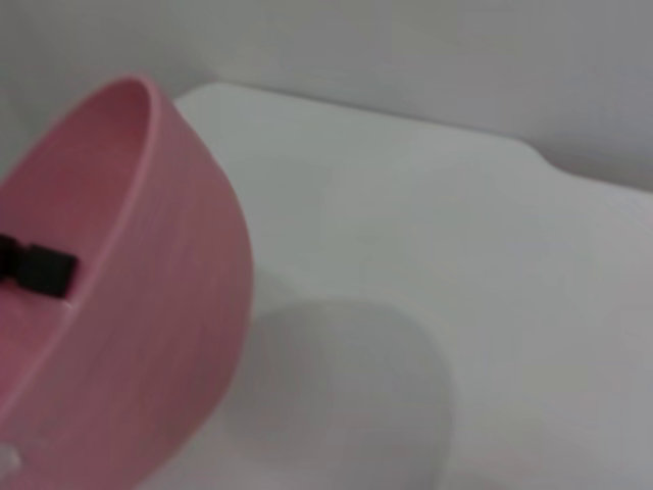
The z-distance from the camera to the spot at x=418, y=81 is 44cm.
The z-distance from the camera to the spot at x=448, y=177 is 41cm.
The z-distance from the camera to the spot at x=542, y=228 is 35cm.
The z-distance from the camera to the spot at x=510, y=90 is 39cm.
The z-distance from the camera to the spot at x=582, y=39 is 34cm.
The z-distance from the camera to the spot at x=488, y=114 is 42cm.
